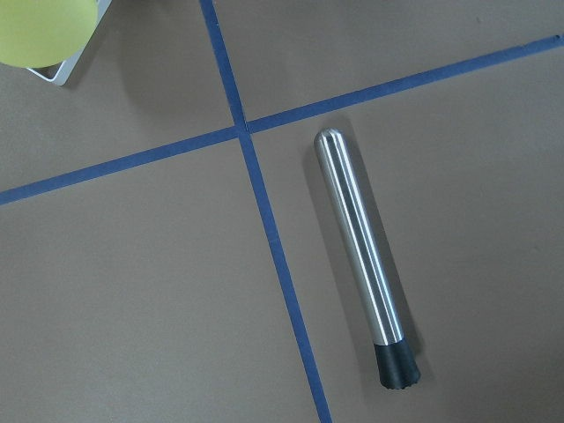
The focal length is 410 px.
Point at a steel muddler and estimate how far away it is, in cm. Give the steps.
Position in the image: (367, 264)
Edges: (321, 132), (403, 388)
Size in pixels = √((403 − 321)² + (388 − 132)²) = 269 px
Real size ≈ 21.0 cm
Depth = focal length × real size / size in pixels = 410 × 21.0 / 269 = 32.0 cm
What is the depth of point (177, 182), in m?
0.331
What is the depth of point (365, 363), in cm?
34.2
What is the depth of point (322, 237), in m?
0.335
